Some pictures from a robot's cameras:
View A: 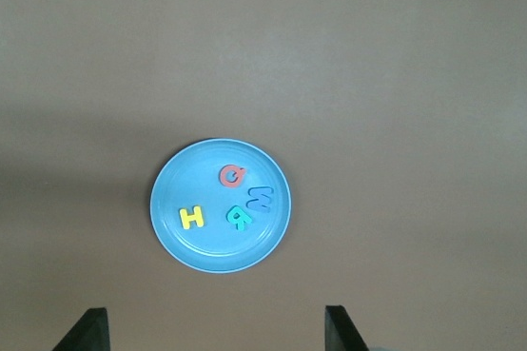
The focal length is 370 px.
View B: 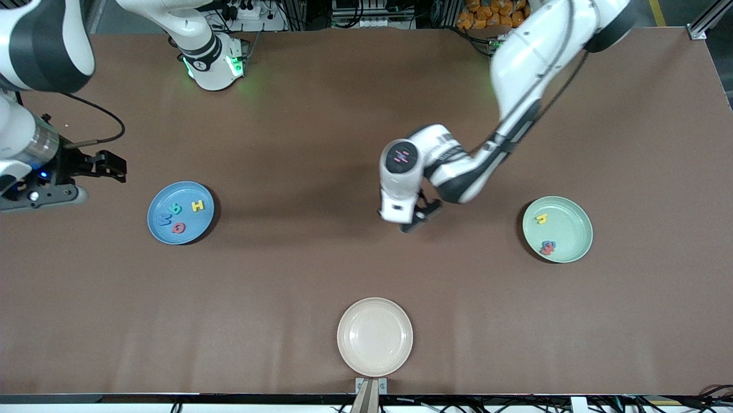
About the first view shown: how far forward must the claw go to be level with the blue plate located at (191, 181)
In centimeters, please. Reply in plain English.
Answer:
36.4 cm more.
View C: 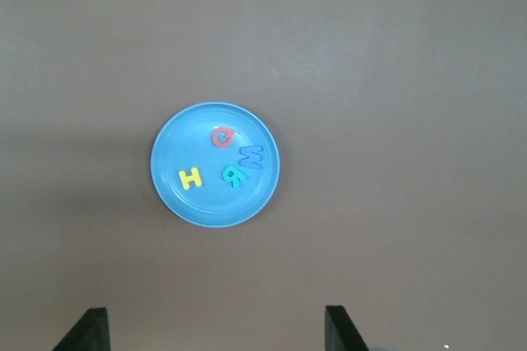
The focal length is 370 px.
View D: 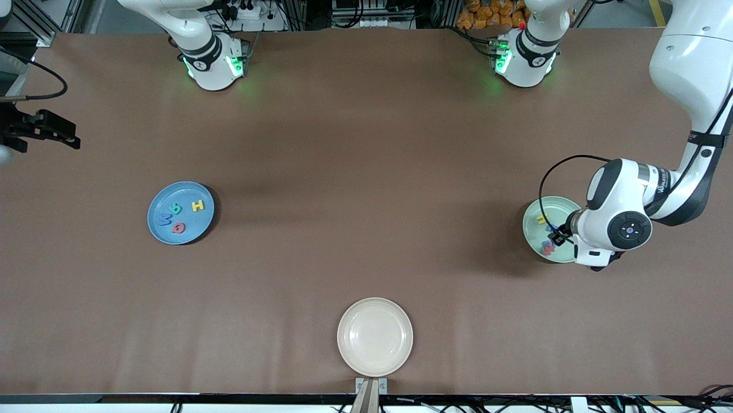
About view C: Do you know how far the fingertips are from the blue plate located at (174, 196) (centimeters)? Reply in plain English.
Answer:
About 43.7 cm from the blue plate located at (174, 196).
